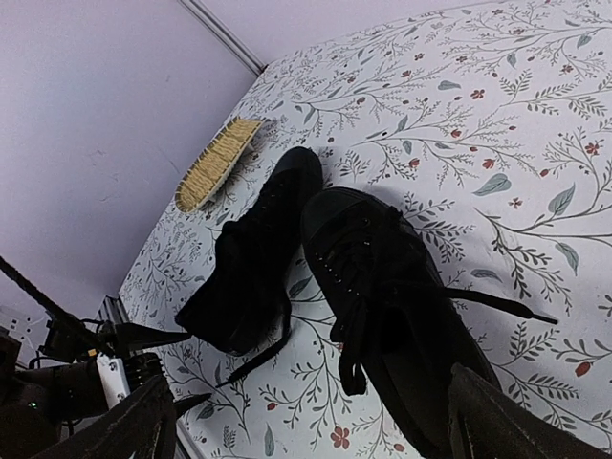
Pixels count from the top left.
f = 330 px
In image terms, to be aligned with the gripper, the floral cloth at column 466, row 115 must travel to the left.
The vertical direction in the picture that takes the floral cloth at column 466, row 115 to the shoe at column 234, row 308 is down.
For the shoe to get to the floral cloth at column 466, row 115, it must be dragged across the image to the right.
